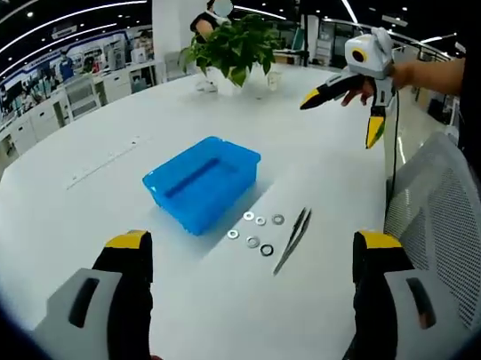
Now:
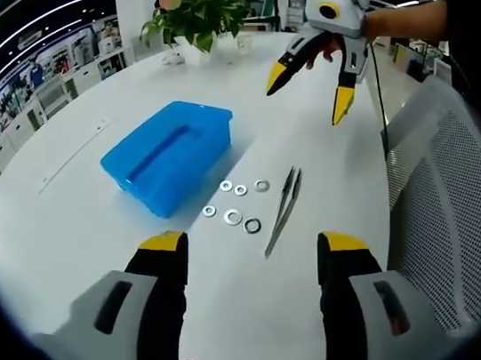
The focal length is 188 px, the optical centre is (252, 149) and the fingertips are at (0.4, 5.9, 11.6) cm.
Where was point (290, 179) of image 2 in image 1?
[301, 217]
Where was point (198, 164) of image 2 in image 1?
[228, 196]
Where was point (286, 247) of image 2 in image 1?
[291, 269]
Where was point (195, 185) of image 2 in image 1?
[223, 212]
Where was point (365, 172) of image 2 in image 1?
[366, 215]
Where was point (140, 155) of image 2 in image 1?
[177, 177]
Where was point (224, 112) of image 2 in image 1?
[254, 154]
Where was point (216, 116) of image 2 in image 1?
[247, 157]
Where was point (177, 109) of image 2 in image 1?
[213, 144]
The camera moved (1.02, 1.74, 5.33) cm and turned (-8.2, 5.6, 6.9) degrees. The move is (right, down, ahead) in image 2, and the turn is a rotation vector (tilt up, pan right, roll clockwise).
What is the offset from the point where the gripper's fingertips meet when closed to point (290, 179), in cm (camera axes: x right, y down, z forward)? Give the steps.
Same point in image 1: (301, 217)
Lens distortion: small
Without the rotation = (301, 217) rotated by (8.2, -5.6, -6.9) degrees = (286, 182)
Parallax in x = 286 − 290 = -4 px, too small to triangulate
Estimated depth ≈ 23.4 cm
Right of the camera = (x − centre x) × depth / focal length = (290 − 252) × 23.4 / 188 = 4.7 cm
Down from the camera = (y − centre y) × depth / focal length = (179 − 149) × 23.4 / 188 = 3.7 cm
From the fingertips = (right, down, depth) − fingertips = (4.7, 3.7, 23.4) − (0.4, 5.9, 11.6) = (4.3, -2.2, 11.8) cm
If I closed now, would that point be between the fingertips? no
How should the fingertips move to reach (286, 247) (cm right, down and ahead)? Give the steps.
Same point in image 1: (291, 269)
Lens distortion: too large to triangulate
Estimated depth ≈ 16.7 cm
Right of the camera ≈ 3.3 cm
Down from the camera ≈ 9.7 cm
From the fingertips = (right, down, depth) − fingertips = (3.3, 9.7, 16.7) − (0.4, 5.9, 11.6) = (2.9, 3.8, 5.1) cm
If I closed now, would that point be between the fingertips? no
